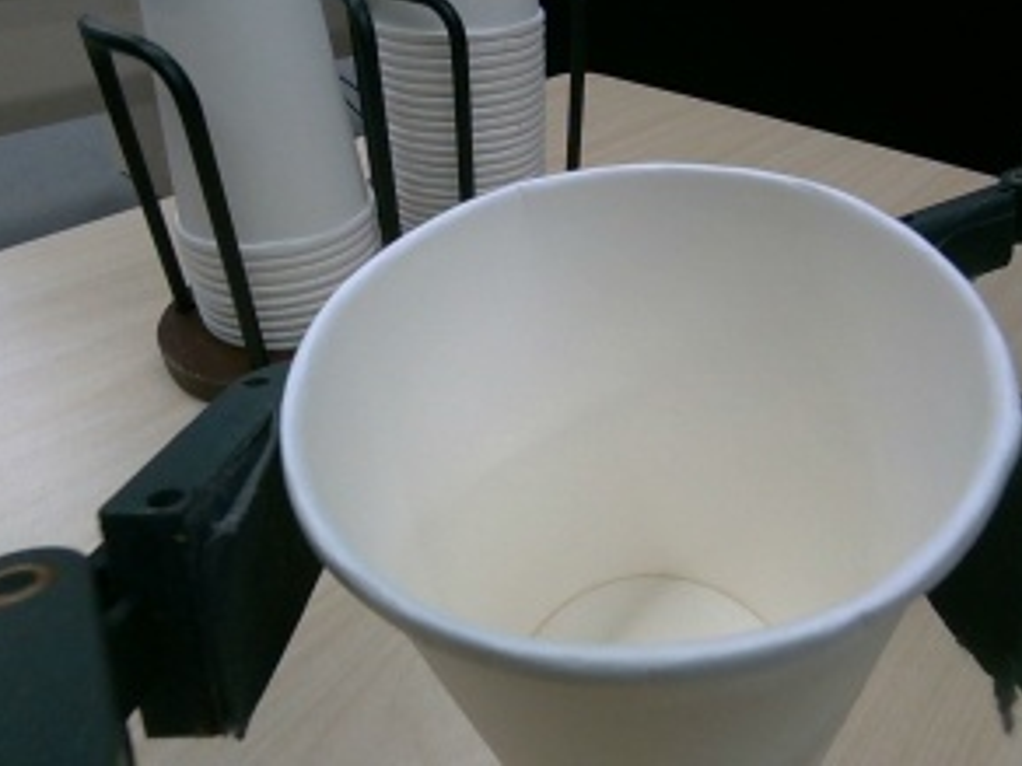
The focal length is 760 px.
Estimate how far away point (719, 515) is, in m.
0.118
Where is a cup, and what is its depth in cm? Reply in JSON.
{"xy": [656, 407], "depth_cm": 11.0}
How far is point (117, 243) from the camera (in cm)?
38.7
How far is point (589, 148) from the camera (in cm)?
48.9
